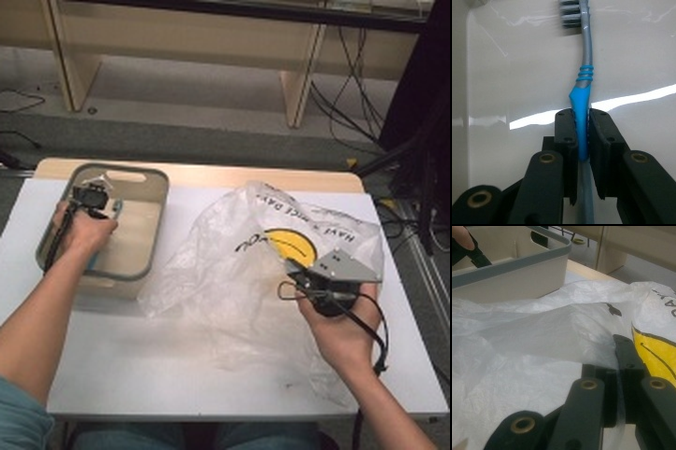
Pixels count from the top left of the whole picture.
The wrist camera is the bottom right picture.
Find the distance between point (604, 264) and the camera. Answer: Its depth is about 1853 mm.
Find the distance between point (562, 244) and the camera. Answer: Its depth is about 402 mm.
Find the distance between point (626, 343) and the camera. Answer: Its depth is about 111 mm.
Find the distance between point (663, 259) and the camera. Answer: Its depth is about 1412 mm.
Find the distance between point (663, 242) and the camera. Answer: Its depth is about 1354 mm.
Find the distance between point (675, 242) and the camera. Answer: Its depth is about 1301 mm.
